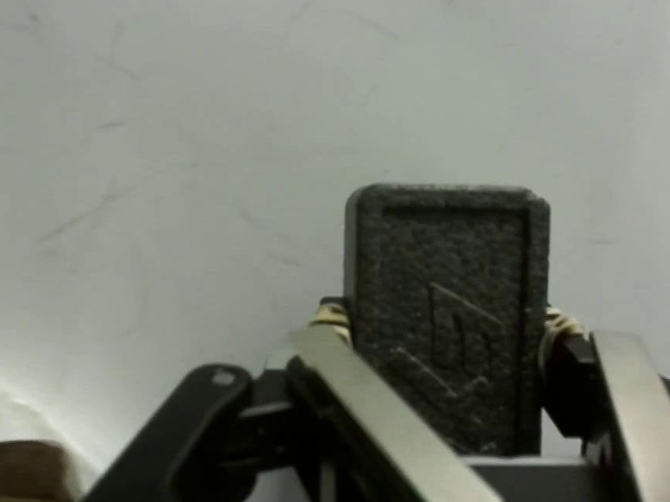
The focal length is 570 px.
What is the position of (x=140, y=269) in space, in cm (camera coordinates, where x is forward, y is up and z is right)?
(20.6, -0.7, -7.0)

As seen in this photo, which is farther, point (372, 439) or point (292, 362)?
point (292, 362)

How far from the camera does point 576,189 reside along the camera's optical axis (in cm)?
21.5

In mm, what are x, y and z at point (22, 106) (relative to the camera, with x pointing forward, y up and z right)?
(195, 50, -107)

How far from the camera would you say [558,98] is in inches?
8.23

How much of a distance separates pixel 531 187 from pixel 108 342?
0.167 m

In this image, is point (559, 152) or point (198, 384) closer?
point (198, 384)

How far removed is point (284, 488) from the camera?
220 millimetres

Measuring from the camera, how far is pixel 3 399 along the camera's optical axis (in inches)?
8.23

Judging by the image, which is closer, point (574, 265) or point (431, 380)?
point (431, 380)

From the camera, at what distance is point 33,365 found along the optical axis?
8.21 inches

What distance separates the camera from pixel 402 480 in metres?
0.079

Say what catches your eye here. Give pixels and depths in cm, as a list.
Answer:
- black rectangular block [449, 261]: 14.2 cm

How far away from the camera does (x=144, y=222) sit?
204 mm

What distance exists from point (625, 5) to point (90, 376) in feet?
0.776

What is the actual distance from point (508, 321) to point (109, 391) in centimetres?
15.0

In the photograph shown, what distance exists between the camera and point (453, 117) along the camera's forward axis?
8.16 inches
